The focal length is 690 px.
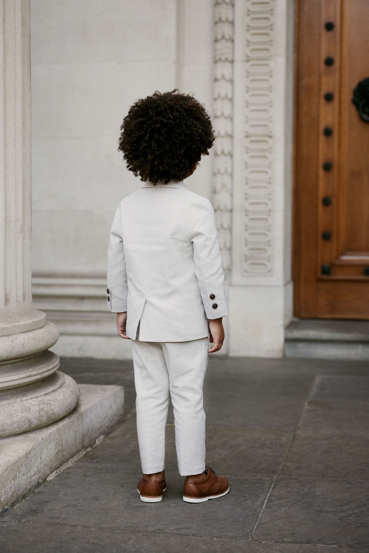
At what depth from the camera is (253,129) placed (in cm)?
601

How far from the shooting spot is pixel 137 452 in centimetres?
358

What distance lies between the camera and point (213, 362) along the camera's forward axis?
588cm

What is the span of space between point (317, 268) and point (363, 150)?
115 centimetres

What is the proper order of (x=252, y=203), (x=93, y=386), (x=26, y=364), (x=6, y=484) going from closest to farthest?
(x=6, y=484) < (x=26, y=364) < (x=93, y=386) < (x=252, y=203)

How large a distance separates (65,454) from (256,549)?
1263 millimetres

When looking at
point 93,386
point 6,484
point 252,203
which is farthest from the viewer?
point 252,203

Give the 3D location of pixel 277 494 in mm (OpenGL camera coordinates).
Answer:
(402, -941, -2975)

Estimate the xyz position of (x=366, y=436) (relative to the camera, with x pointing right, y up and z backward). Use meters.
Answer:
(1.01, -0.89, -3.84)

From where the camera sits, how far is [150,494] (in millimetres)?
2898

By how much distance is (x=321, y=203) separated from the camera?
640 cm

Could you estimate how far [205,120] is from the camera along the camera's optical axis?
281 cm

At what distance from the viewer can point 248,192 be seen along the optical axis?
6.05 m

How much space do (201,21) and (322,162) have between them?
167 cm

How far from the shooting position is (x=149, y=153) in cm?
272

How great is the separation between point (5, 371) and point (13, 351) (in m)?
0.11

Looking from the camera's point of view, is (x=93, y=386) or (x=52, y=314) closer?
(x=93, y=386)

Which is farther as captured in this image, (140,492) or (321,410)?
(321,410)

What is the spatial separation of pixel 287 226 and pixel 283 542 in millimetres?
4101

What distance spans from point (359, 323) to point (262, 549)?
4.09 m

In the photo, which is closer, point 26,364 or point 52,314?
point 26,364

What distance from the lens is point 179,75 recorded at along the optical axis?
609 cm

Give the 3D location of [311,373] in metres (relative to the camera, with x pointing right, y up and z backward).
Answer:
(1.00, -0.77, -5.45)
